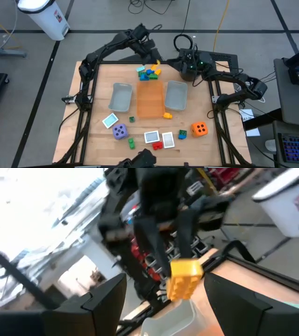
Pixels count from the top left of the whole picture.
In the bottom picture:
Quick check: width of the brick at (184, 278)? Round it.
3 centimetres
